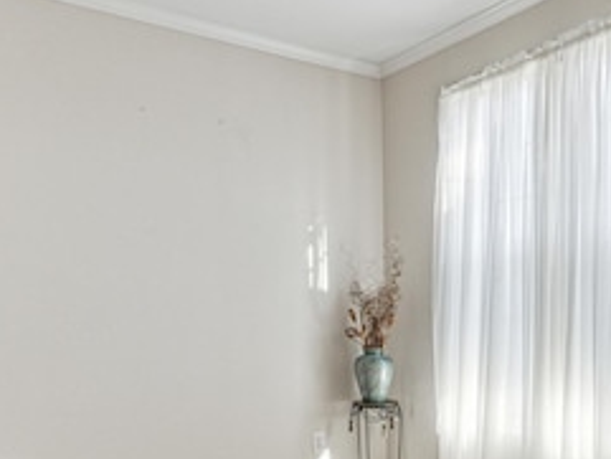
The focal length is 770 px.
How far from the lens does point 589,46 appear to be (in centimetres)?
339

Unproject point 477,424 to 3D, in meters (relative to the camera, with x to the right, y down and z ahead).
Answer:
(0.90, 1.02, 3.82)

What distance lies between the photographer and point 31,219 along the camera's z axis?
3839mm

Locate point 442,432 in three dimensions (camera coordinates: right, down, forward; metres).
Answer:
(0.76, 1.12, 4.07)

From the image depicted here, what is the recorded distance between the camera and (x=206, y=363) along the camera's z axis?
4.17 meters

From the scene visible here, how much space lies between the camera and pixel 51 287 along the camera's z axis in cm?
384

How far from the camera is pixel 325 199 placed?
4.65 metres

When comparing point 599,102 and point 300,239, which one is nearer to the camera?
point 599,102

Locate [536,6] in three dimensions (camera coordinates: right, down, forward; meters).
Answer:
(1.16, -1.09, 3.81)

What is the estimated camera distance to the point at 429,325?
439cm

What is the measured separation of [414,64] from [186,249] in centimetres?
175

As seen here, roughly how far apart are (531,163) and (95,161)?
7.01ft

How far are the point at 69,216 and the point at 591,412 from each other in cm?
263

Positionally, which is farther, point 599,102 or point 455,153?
point 455,153

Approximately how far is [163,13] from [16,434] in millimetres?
2215

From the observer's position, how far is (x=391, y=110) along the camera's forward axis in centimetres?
487

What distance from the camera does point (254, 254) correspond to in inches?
172

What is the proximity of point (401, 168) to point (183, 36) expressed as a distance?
1.42 metres

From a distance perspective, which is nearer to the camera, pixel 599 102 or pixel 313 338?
pixel 599 102

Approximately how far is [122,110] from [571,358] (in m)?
2.53

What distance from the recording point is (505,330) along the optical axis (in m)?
3.74
